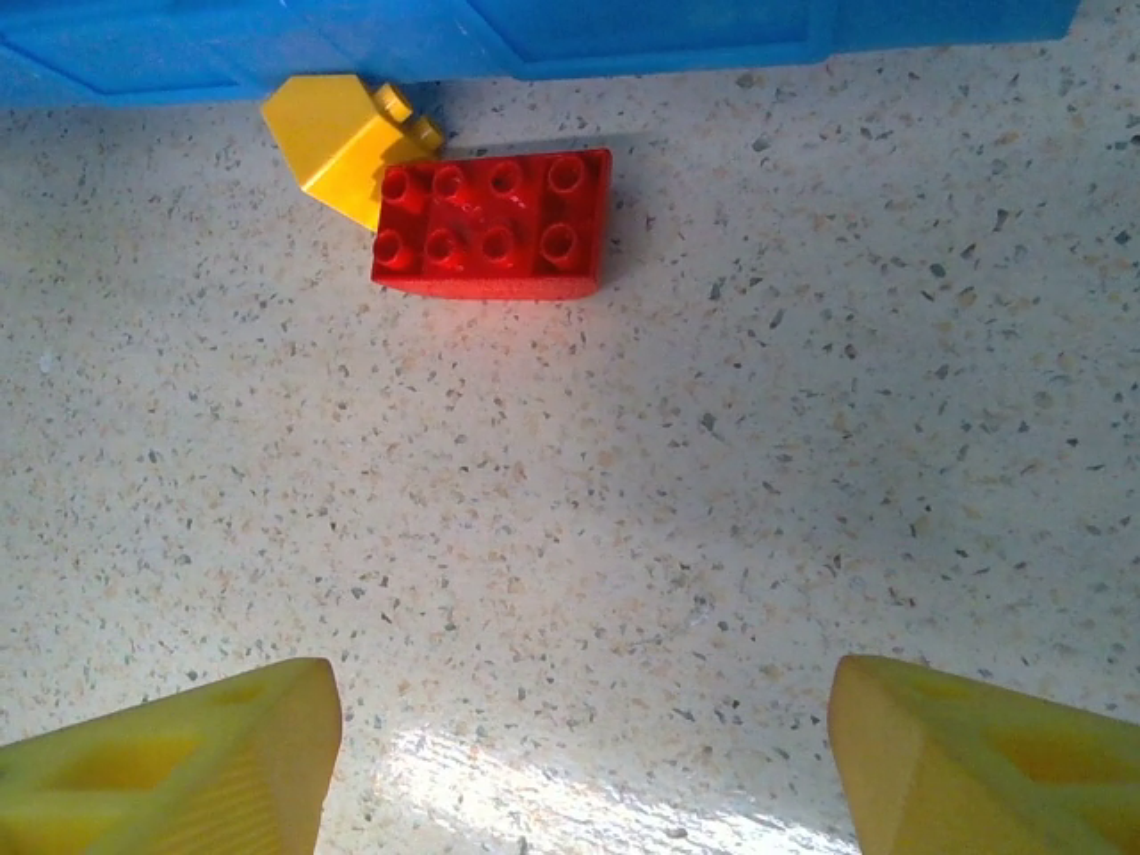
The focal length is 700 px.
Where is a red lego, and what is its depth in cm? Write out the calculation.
Position in the image: (488, 227)
Edge pixels: (491, 159), (491, 298)
Size in pixels = 298 - 159 = 139 px
True size ≈ 3.4 cm
Depth = focal length · true size / size in pixels = 700 · 3.4 / 139 = 17.1 cm
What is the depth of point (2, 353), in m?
0.275
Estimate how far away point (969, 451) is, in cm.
14.4
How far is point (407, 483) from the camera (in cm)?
19.6
